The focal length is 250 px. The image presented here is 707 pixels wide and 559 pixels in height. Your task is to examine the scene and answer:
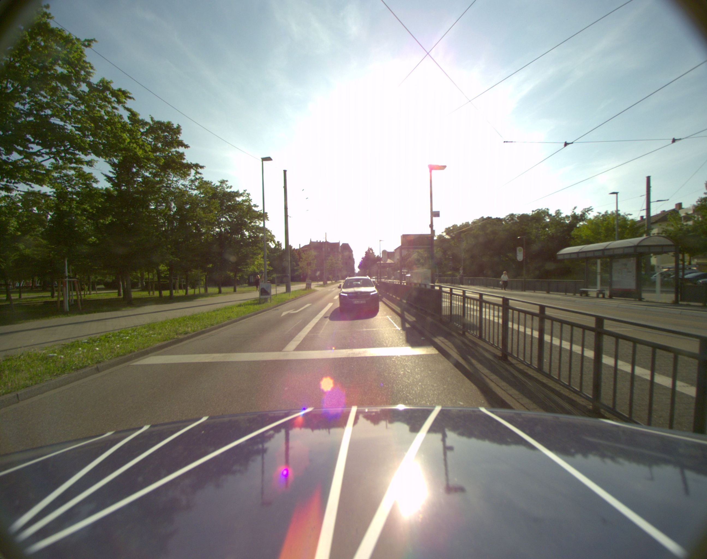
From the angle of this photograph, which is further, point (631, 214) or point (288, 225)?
point (631, 214)

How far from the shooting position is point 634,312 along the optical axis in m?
9.82

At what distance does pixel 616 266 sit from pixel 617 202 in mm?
15049

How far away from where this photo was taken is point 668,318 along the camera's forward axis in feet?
28.2

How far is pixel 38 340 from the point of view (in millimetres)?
6423

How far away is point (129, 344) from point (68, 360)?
1.32m

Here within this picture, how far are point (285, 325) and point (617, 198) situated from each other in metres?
31.0

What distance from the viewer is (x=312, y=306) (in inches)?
589

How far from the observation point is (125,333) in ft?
23.4

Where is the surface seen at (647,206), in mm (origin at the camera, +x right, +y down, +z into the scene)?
(29784, -7663, 25249)

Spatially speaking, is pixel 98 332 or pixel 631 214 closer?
pixel 98 332

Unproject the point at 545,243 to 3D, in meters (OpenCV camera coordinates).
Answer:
(29.11, -5.84, 37.89)

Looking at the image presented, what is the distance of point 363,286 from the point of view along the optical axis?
12.9 metres

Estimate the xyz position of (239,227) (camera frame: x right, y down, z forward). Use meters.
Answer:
(-10.18, -4.82, 21.96)

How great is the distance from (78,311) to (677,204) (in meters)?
101

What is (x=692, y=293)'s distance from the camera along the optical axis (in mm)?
10320

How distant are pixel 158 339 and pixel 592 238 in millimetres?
38003

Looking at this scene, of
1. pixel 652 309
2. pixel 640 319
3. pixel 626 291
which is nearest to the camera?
pixel 640 319

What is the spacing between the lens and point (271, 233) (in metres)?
25.2

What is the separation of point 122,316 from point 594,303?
20815 mm

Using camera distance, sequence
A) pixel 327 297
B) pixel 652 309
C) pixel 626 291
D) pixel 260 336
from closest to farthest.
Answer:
pixel 260 336 < pixel 652 309 < pixel 626 291 < pixel 327 297

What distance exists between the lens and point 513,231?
128 ft
